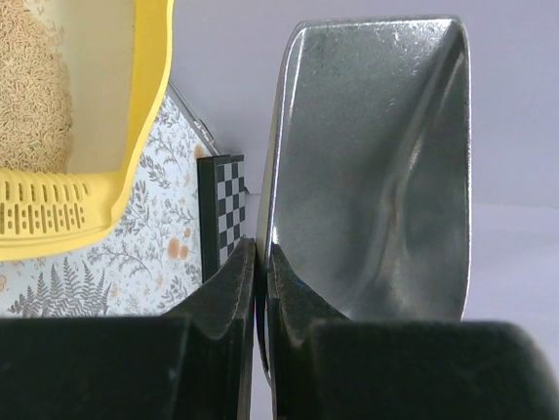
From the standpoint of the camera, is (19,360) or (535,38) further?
(535,38)

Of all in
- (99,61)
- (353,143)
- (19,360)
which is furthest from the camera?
(99,61)

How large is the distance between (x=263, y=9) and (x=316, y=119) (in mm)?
430

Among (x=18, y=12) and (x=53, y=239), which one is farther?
(x=18, y=12)

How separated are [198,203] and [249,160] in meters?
0.21

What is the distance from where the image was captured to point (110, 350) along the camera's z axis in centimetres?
3.2

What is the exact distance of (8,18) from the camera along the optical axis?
1.214ft

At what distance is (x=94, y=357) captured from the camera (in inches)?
1.23

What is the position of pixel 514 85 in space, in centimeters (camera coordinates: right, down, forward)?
(35.4, -18.7, 58.2)

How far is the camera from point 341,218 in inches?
7.08

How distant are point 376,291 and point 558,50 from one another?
1.749ft

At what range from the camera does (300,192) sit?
0.18 meters

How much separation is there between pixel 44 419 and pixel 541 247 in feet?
3.36

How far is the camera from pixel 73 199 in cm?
36.8

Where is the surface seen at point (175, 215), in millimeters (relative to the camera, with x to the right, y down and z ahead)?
(-195, 10, 708)

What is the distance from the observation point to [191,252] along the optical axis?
77.7 centimetres

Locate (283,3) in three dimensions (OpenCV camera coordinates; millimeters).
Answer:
(5, -282, 516)

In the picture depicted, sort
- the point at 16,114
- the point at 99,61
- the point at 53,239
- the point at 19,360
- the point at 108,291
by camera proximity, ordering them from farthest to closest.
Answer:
the point at 108,291 → the point at 99,61 → the point at 16,114 → the point at 53,239 → the point at 19,360

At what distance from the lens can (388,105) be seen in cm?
17.9

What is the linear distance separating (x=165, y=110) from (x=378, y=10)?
37.8 centimetres

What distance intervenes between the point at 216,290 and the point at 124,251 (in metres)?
0.53

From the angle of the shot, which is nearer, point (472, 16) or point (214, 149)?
point (472, 16)

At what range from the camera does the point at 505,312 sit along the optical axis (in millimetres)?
884
